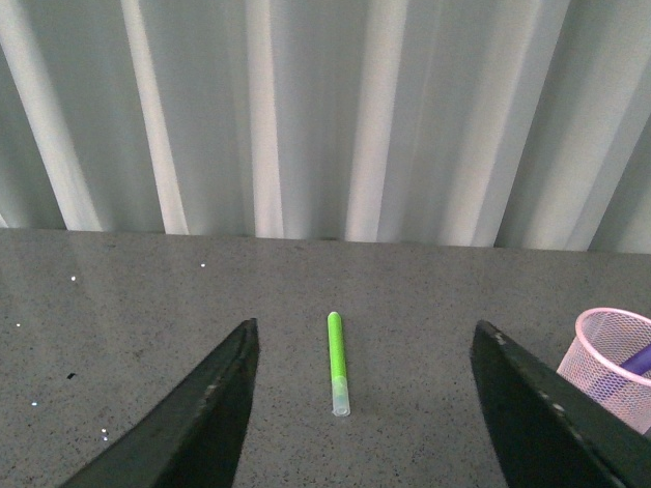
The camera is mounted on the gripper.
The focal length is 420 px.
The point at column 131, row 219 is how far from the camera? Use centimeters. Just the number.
69.3
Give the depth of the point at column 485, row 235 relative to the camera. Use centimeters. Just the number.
67.4
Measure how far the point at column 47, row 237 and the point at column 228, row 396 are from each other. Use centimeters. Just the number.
70.0
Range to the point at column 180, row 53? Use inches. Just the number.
20.8
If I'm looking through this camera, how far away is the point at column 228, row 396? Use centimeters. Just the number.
7.9
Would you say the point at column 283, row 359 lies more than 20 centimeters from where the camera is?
Yep
